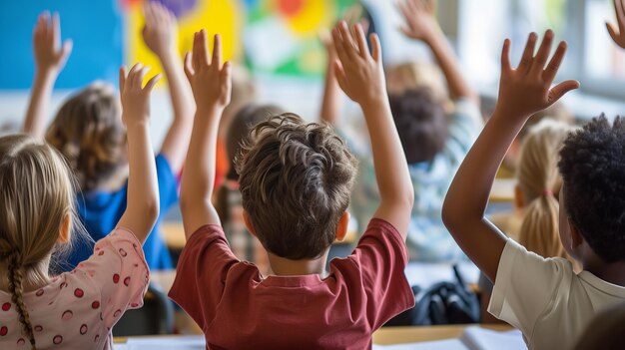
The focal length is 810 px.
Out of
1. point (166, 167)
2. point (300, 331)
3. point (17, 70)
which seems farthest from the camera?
point (17, 70)

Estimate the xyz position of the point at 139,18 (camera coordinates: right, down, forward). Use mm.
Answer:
(-1202, -1087, 5602)

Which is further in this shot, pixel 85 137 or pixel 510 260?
pixel 85 137

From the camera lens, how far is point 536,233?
1798 millimetres

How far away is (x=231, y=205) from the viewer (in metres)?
2.64

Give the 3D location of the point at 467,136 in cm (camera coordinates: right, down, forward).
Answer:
(50, -12, 258)

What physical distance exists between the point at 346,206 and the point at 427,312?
36.0 inches

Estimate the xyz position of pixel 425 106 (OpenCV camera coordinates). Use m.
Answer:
(0.37, -0.22, 2.61)

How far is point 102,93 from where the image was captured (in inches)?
91.4

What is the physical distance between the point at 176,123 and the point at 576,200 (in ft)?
3.42

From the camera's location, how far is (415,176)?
257 cm

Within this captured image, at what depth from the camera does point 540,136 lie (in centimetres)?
195

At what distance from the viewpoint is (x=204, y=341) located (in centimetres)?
158

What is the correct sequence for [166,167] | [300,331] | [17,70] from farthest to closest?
[17,70] → [166,167] → [300,331]

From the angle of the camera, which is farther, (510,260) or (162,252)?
(162,252)

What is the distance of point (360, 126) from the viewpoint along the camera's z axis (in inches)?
154

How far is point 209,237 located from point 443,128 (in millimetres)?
1452

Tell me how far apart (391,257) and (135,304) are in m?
0.41

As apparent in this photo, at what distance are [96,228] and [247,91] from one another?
4.81 feet

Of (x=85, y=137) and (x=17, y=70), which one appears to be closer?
(x=85, y=137)

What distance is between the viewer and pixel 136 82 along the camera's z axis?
1379 millimetres

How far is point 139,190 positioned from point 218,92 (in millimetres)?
231

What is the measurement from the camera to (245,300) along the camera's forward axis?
1.19 metres
